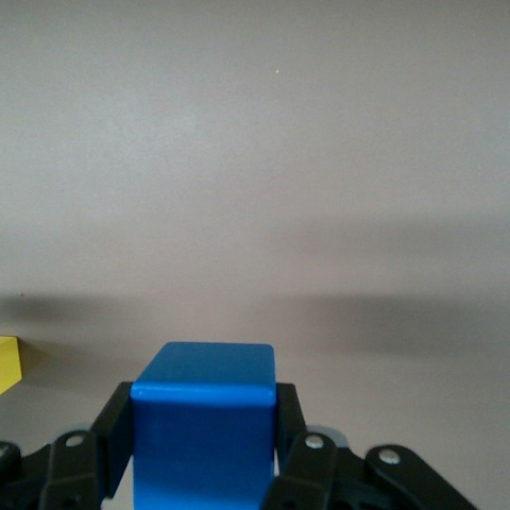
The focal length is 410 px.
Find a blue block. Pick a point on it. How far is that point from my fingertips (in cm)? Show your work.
Where the fingertips would meet: at (209, 406), depth ≈ 16.4 cm
Blue block: at (204, 397), depth ≈ 13.5 cm
Ahead = object depth − fingertip depth = 13.5 − 16.4 = -2.9 cm
Right of the fingertips ≈ 0.0 cm
Down from the fingertips ≈ -1.3 cm
Straight-line distance = √(ahead² + right² + down²) = √((-2.9)² + 0.0² + (-1.3)²) = 3.2 cm
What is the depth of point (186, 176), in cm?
37.3
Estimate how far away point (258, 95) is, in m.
0.350
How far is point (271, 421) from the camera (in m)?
0.134
